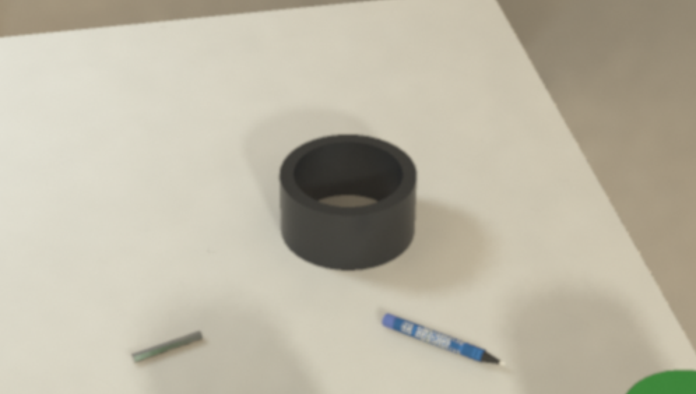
please estimate depth for the pen @ x=439, y=340
[meters] Round it.
Around 0.97 m.
I'm trying to tell which is farther from the camera, the spot at pixel x=647, y=196 or the spot at pixel x=366, y=144.
The spot at pixel x=647, y=196, by depth.
What's the length of the vector from the spot at pixel x=647, y=196 to the pen @ x=439, y=340? [meters] Round it.
Close to 1.54 m.
For this image, determine the depth of the spot at pixel x=644, y=310. [meters] Round it.
Somewhere near 1.00 m.
What's the distance from my viewpoint to the spot at pixel x=105, y=220? [meters] Round it.
1.08 m, roughly.
distance from camera to the spot at pixel x=350, y=122? [meters] Round it.
About 1.18 m.
